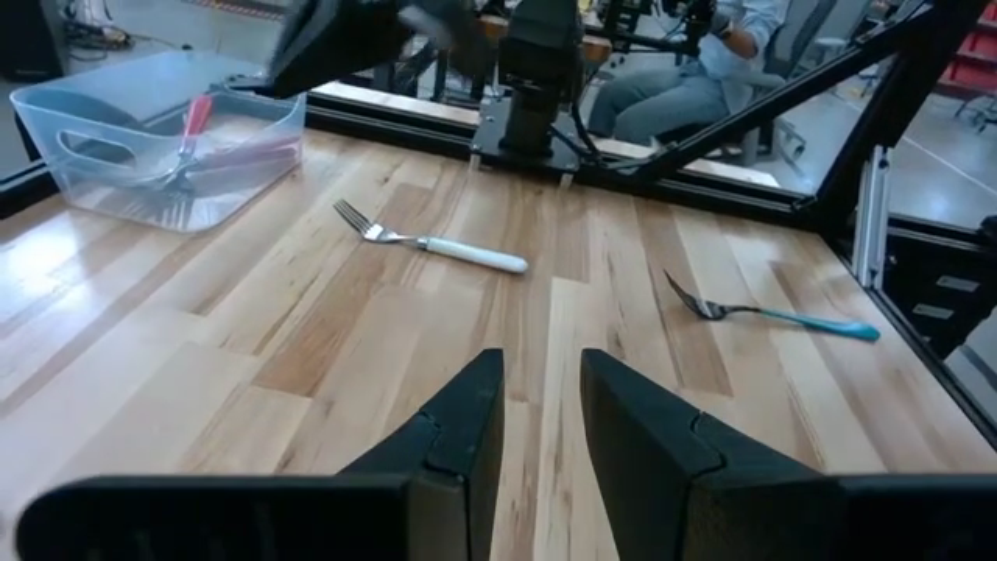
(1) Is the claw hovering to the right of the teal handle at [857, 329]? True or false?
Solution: false
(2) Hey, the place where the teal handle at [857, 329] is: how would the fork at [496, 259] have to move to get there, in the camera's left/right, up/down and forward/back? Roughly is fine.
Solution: right by 31 centimeters; down by 6 centimeters; forward by 1 centimeter
